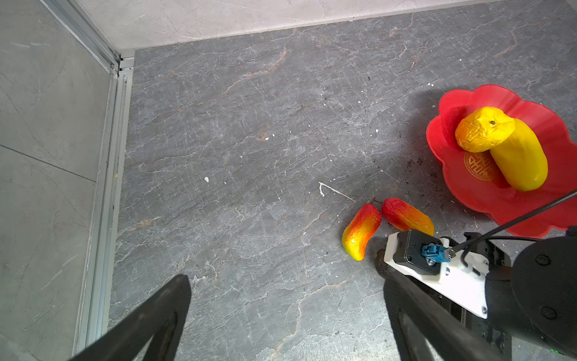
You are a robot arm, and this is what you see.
the depth at the red flower-shaped bowl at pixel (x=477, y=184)?
Options: 14.0in | 21.6in
-> 14.0in
Estimate the left/right move needed to align the gripper with the red flower-shaped bowl.
Options: right by 13.3in | left by 13.3in
-> right by 13.3in
Compute the distance along the gripper's forward axis from the finger tips to the yellow fruit at pixel (x=485, y=128).
Options: 10.5in | 22.0in
-> 10.5in
